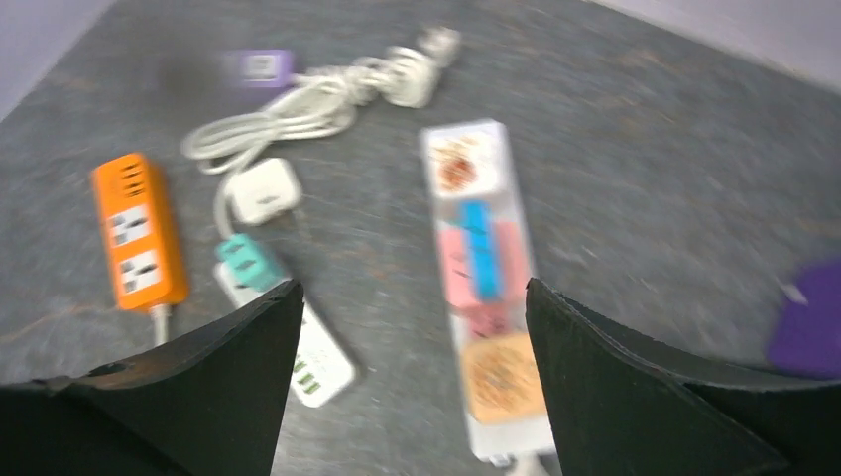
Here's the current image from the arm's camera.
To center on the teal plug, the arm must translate left.
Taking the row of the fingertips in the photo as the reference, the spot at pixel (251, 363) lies below it.
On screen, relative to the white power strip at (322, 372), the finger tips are higher.
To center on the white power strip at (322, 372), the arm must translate left.
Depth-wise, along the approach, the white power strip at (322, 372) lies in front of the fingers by 5.9 cm.
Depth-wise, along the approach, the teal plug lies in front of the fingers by 11.7 cm.
